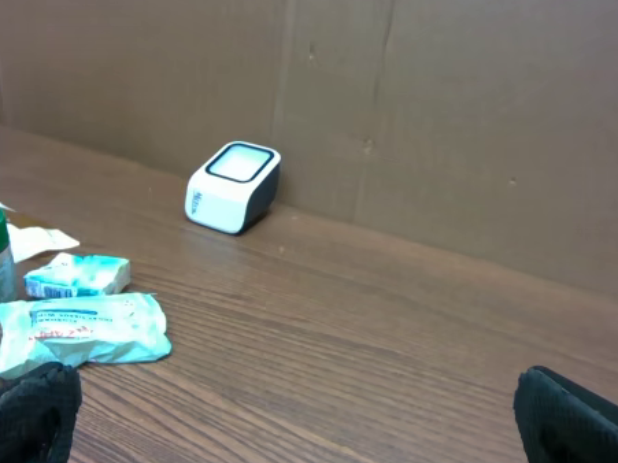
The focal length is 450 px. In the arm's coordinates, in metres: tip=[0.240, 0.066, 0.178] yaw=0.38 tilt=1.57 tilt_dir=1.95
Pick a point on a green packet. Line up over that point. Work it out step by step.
Green packet: at (100, 329)
Going straight down, the gripper lands: below the picture
Gap right in the picture ~ -0.136 m
Gap up in the picture ~ 0.204 m
Picture right, in the arm's axes = (cos(yaw), sin(yaw)) = (cos(0.38), sin(0.38)) = (0.929, 0.371)
Picture up, in the arm's axes = (-sin(yaw), cos(yaw)) = (-0.371, 0.929)
Move = gap right * picture right + gap up * picture up = -0.136 * (0.929, 0.371) + 0.204 * (-0.371, 0.929) = (-0.202, 0.139) m
New position = tip + move = (0.240, 0.066) + (-0.202, 0.139) = (0.038, 0.205) m
Distance to move = sqrt((-0.202)**2 + 0.139**2) = 0.245 m
Lined up before moving (within 0.02 m)? 0.245 >= 0.02, so no
